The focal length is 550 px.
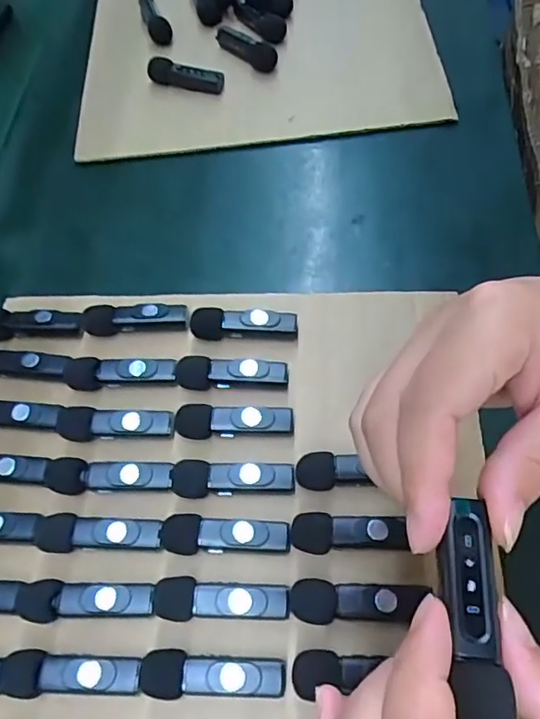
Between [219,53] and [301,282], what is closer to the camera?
[301,282]

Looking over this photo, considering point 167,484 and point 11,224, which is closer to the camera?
point 167,484

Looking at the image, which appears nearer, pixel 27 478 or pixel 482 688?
pixel 482 688

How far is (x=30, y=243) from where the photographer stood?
0.40 meters

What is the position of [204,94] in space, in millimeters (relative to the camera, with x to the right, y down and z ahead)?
(-55, -219, 458)

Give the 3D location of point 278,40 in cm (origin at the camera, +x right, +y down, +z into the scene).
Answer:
(0.8, -28.1, 48.7)

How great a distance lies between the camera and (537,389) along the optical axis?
183mm

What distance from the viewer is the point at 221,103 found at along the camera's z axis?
0.46 metres

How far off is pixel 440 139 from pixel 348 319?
7.04 inches

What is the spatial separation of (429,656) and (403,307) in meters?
0.23

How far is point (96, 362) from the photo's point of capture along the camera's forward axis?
1.082 ft

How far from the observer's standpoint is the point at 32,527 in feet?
0.94

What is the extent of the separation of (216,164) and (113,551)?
279mm

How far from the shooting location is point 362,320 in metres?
0.34

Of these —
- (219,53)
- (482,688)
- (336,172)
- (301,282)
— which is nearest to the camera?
(482,688)

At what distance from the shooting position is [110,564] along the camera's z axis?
0.28 metres

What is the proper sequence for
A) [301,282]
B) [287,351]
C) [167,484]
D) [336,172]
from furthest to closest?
[336,172] > [301,282] > [287,351] > [167,484]

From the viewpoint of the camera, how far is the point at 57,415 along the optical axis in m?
0.32

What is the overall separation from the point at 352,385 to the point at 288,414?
0.131ft

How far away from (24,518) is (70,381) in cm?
8.1

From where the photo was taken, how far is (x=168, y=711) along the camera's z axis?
251mm

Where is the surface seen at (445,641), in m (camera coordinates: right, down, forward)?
(0.047, 0.075, 0.148)
